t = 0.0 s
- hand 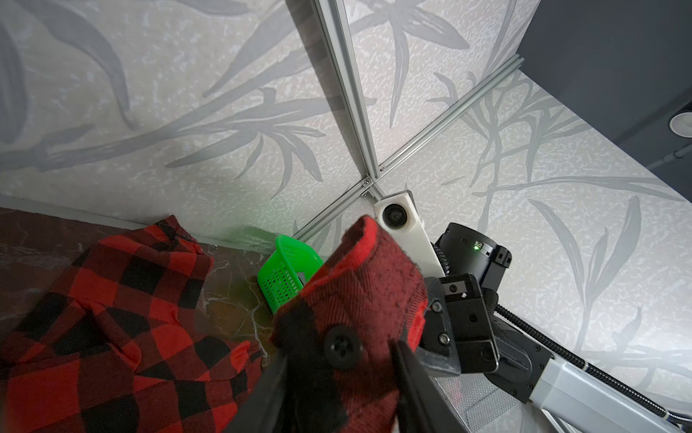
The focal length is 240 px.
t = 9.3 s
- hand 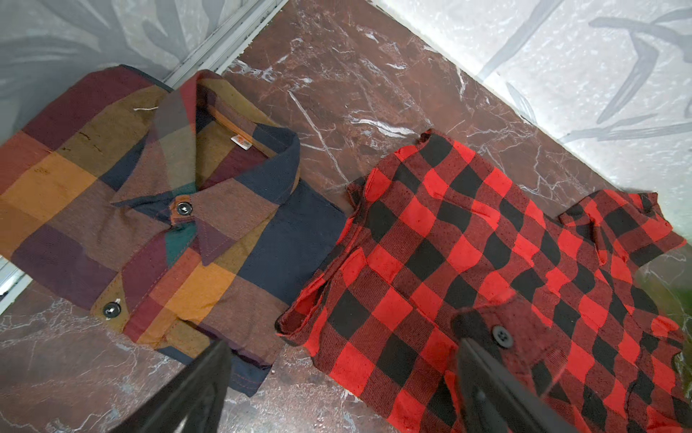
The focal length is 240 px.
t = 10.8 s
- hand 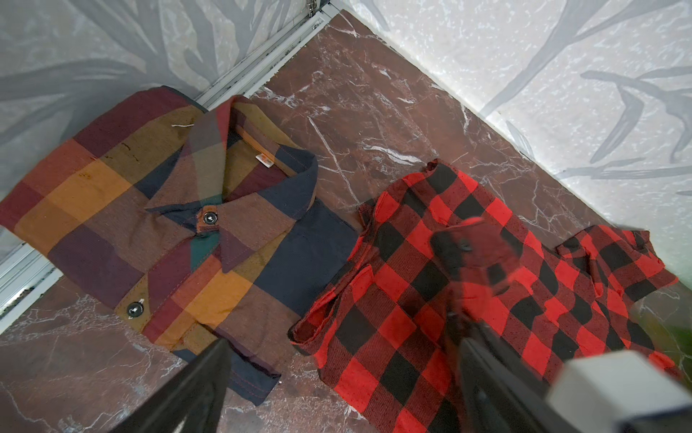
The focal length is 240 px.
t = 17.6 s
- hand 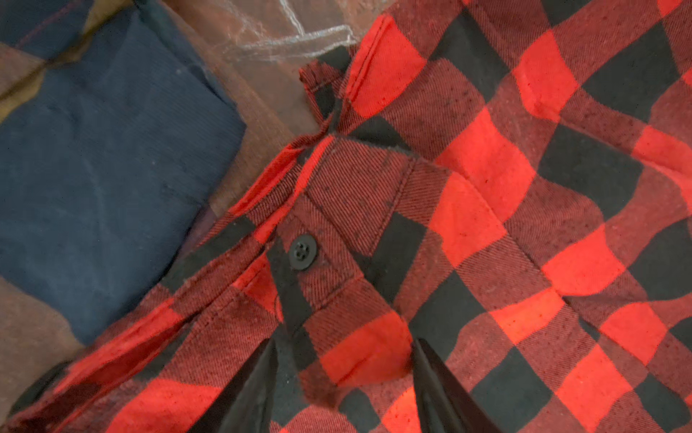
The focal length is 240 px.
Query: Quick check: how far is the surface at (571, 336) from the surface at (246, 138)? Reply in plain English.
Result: I get 19.8 centimetres.
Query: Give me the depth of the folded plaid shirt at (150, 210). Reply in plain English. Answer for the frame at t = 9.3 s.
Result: It's about 22.7 centimetres away.
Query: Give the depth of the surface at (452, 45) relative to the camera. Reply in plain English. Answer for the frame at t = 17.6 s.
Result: 11.3 centimetres, roughly.
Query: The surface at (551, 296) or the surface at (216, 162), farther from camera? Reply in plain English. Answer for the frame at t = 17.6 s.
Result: That would be the surface at (551, 296).
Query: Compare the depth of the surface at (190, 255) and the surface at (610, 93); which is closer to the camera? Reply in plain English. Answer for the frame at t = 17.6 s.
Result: The surface at (190, 255) is the nearer one.
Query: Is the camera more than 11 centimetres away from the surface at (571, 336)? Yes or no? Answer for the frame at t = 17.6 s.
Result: yes
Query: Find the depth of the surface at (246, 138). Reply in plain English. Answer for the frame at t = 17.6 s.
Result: It's 10.6 centimetres away.
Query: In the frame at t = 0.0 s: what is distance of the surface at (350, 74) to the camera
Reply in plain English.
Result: 37.7 centimetres, roughly.
